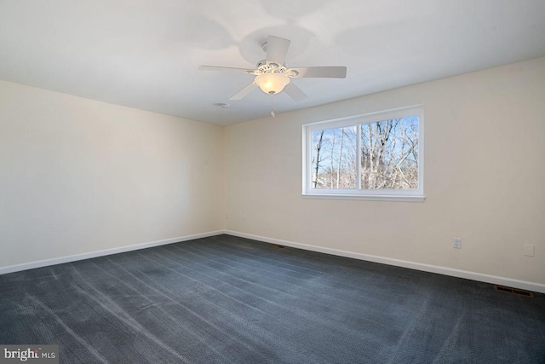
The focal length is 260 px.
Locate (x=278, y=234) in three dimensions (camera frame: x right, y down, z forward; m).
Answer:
(0.12, 0.95, 4.73)

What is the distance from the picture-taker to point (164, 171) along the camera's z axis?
4.73 meters

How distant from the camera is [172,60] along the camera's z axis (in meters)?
2.62

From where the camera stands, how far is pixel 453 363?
159 cm

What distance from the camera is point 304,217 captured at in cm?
435

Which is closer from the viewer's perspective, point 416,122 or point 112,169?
point 416,122

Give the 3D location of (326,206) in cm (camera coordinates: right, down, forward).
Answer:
(86, 39, 409)

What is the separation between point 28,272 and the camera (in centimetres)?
321

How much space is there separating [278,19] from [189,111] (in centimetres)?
297

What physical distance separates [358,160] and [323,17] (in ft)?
7.76

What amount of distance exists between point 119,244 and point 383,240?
13.3 ft

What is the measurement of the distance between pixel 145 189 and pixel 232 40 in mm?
3219

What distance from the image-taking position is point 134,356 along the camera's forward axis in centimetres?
166

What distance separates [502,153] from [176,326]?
357 cm

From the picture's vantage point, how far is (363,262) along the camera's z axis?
361 cm

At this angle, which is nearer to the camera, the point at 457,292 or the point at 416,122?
the point at 457,292

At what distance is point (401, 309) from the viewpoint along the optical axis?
7.40ft

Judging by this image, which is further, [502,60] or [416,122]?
[416,122]

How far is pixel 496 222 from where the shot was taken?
2.78 metres

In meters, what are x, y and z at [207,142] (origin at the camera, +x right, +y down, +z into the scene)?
(-1.38, -0.83, 5.45)

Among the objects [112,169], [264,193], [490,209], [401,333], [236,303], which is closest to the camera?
[401,333]

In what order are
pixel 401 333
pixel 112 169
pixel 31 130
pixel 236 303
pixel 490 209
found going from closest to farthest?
pixel 401 333
pixel 236 303
pixel 490 209
pixel 31 130
pixel 112 169

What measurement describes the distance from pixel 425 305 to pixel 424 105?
7.62 feet
